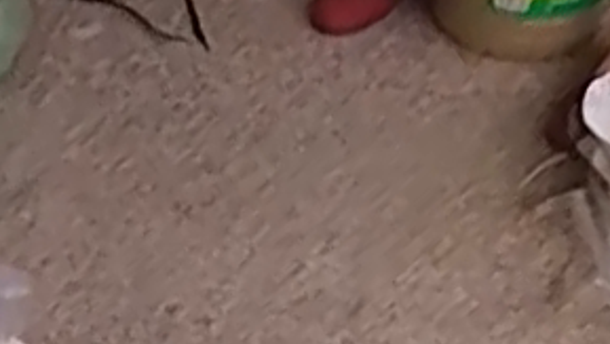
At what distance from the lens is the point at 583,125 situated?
47.94 inches

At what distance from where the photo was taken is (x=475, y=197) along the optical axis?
3.954ft

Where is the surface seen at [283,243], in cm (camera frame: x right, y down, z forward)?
(-2.0, 6.8, 114.0)

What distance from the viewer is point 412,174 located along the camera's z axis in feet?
4.039

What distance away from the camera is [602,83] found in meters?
1.234

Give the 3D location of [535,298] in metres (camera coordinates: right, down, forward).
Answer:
(0.208, 0.115, 1.100)

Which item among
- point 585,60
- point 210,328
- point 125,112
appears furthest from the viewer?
point 585,60

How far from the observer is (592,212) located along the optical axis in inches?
45.90

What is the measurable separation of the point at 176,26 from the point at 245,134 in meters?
0.194

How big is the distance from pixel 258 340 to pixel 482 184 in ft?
1.017

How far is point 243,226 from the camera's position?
114.9 centimetres

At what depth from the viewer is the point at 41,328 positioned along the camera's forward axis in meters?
1.015

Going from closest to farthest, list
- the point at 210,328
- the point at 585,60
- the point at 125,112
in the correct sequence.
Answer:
the point at 210,328
the point at 125,112
the point at 585,60

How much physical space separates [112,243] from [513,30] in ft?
1.720

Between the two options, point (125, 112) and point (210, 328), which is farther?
point (125, 112)

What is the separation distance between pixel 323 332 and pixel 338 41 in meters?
0.435

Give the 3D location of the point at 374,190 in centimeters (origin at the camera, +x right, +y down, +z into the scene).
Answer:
(6.9, 1.9, 120.5)

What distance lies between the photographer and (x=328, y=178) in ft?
3.987

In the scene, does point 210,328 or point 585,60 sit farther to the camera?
point 585,60

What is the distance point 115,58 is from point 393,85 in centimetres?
30.3

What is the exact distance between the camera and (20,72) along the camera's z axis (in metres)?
1.265

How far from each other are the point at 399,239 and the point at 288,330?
160mm
